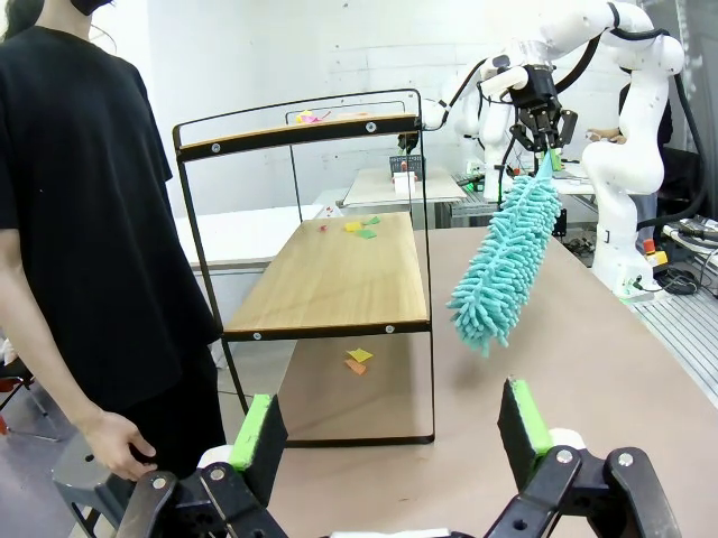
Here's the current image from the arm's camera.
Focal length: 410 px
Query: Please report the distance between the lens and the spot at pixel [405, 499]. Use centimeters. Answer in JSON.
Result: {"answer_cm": 35.6}
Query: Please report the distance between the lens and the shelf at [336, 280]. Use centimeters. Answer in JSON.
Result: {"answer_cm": 46.3}
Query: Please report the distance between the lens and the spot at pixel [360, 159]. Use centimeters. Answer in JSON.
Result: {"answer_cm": 352.6}
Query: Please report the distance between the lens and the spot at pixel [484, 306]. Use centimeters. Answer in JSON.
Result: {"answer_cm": 47.5}
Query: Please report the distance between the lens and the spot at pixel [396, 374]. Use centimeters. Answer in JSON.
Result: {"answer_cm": 55.3}
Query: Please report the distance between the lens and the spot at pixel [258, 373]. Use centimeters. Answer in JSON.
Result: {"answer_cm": 202.8}
